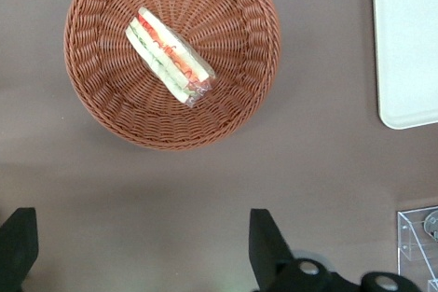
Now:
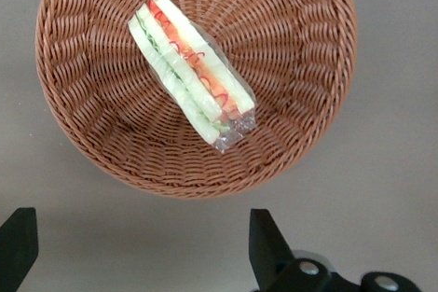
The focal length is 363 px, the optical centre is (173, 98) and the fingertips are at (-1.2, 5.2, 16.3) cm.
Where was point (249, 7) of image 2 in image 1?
[207, 13]
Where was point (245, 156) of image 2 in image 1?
[216, 117]
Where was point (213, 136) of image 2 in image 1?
[184, 98]
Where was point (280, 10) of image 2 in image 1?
[229, 12]
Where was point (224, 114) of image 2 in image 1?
[190, 83]
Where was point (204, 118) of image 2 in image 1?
[178, 87]
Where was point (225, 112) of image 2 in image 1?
[190, 82]
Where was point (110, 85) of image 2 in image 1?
[116, 76]
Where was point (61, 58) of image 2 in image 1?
[82, 59]
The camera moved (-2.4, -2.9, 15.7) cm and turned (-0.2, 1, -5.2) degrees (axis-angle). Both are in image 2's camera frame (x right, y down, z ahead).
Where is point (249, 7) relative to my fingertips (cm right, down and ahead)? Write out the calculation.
In image 1: (207, 13)
Lens distortion: small
Without the rotation = (207, 13) rotated by (0.2, -1, 5.2) degrees = (208, 15)
Shift in x = 208 - 249 = -41 px
Pixels from centre = 208 - 173 = 35 px
Depth = (focal length * move right - pixels from centre * move ahead) / shift = (363 * (-2.4) - 35 * 15.7) / (-41) = (-871.2 - 549.5) / (-41) = -1420.7 / (-41) = 34.7 cm
Right of the camera = (x - centre x) * depth / focal length = (249 - 173) * 34.7 / 363 = 7.3 cm
Down from the camera = (y - centre y) * depth / focal length = (7 - 98) * 34.7 / 363 = -8.7 cm
Offset = (right, down, depth) - fingertips = (7.3, -8.7, 34.7) - (-1.2, 5.2, 16.3) = (8.5, -13.9, 18.4) cm
Between the fingers? no
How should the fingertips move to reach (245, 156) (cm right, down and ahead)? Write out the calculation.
In image 1: (216, 117)
Lens distortion: small
Without the rotation = (216, 117) rotated by (0.2, -1, 5.2) degrees = (208, 119)
Shift in x = 208 - 245 = -37 px
Pixels from centre = 208 - 173 = 35 px
Depth = (focal length * move right - pixels from centre * move ahead) / shift = (363 * (-2.4) - 35 * 15.7) / (-37) = (-871.2 - 549.5) / (-37) = -1420.7 / (-37) = 38.4 cm
Right of the camera = (x - centre x) * depth / focal length = (245 - 173) * 38.4 / 363 = 7.6 cm
Down from the camera = (y - centre y) * depth / focal length = (156 - 98) * 38.4 / 363 = 6.1 cm
Offset = (right, down, depth) - fingertips = (7.6, 6.1, 38.4) - (-1.2, 5.2, 16.3) = (8.8, 0.9, 22.1) cm
Between the fingers? no
